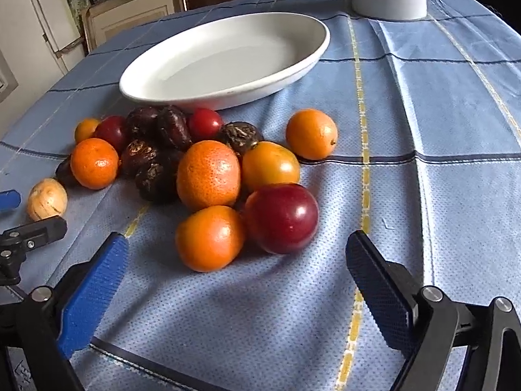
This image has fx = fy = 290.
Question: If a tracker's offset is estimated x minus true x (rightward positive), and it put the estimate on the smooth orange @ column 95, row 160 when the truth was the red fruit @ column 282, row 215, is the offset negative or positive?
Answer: Negative.

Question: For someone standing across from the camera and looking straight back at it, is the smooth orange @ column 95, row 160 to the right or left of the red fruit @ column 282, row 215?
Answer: Right.

